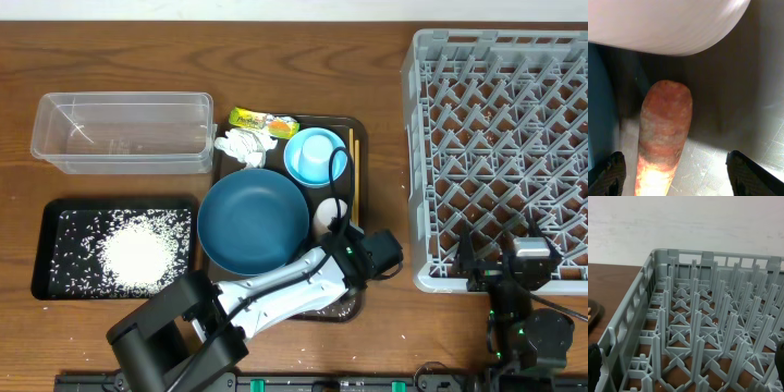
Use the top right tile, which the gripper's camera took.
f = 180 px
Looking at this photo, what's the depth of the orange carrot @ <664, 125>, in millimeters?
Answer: 86 millimeters.
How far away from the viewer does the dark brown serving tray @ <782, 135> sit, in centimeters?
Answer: 9.7 centimeters.
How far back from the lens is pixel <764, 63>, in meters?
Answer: 0.090 meters.
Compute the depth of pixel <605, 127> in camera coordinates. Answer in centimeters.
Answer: 9.2 centimeters.
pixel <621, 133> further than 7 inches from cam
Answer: No.
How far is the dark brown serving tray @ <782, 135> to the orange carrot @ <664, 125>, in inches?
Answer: 2.5 inches.
